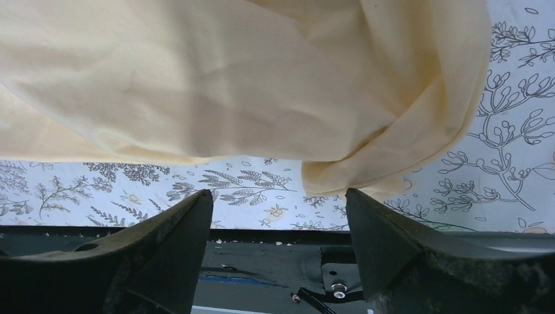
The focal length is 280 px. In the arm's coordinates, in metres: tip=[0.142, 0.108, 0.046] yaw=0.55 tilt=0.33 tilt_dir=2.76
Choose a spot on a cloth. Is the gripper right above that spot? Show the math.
Cloth: at (334, 84)
Where the gripper would land: (289, 162)
Gap right in the picture ≈ 0.022 m
Gap up in the picture ≈ 0.049 m
Picture right, in the arm's axes = (cos(yaw), sin(yaw)) = (cos(0.55), sin(0.55)) = (0.853, 0.523)
Picture up, in the arm's axes = (-sin(yaw), cos(yaw)) = (-0.523, 0.853)
Move = gap right * picture right + gap up * picture up = 0.022 * (0.853, 0.523) + 0.049 * (-0.523, 0.853) = (-0.007, 0.053) m
Goal = tip + move = (0.142, 0.108) + (-0.007, 0.053) = (0.135, 0.161) m
Distance to move = sqrt((-0.007)^2 + 0.053^2) = 0.053 m
Lined up (within 0.02 m)? 0.053 >= 0.02, so no
